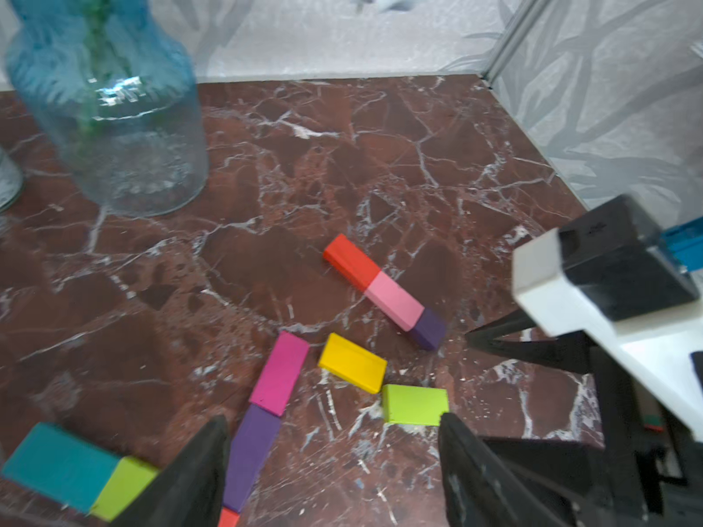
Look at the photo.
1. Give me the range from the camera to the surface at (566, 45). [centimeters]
Depth: 57.6 cm.
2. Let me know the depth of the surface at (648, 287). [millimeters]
108 mm.
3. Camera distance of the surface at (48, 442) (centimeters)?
I'd estimate 18.3 cm.
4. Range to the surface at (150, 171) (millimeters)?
The camera is 245 mm from the surface at (150, 171).
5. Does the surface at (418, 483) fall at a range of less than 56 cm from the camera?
Yes
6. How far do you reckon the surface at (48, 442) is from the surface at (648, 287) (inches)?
Around 13.0 in, point to point.
